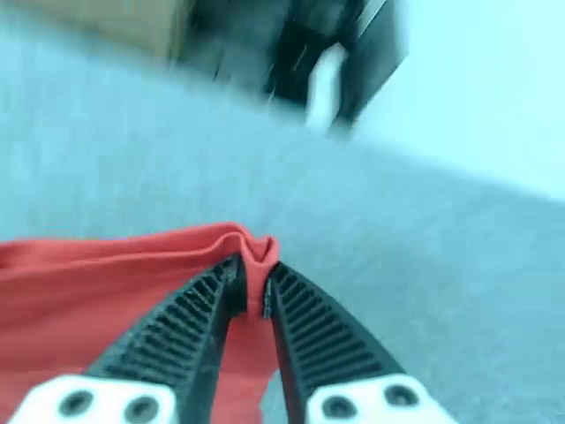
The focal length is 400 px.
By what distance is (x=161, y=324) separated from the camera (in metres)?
0.09

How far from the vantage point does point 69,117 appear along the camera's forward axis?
35.7cm

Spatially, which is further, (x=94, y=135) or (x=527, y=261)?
(x=527, y=261)

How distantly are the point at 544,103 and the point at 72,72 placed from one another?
1.975 ft

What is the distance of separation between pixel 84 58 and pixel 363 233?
31.6cm

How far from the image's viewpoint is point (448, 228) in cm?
42.7

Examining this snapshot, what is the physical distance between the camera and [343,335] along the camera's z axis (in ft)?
0.31

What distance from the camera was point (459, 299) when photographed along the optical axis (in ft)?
1.31

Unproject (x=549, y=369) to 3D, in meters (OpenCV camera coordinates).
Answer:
(0.271, 0.162, 0.399)

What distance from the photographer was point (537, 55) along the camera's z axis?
1.932ft

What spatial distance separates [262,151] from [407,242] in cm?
17.3

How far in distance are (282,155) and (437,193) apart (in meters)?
0.18

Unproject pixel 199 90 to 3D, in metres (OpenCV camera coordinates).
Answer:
(-0.079, -0.117, 0.404)

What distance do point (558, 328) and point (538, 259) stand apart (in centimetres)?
7.4

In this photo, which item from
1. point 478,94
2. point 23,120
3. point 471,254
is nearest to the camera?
point 23,120

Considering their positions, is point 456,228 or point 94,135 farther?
point 456,228

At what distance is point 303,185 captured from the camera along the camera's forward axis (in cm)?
39.7

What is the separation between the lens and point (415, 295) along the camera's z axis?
389 millimetres

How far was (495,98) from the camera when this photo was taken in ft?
2.14

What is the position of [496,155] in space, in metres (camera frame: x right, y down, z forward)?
(0.342, -0.082, 0.631)

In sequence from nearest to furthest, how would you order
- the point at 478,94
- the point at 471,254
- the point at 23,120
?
the point at 23,120 < the point at 471,254 < the point at 478,94

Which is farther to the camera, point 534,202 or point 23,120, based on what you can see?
point 534,202

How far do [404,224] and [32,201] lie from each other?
34.1 centimetres
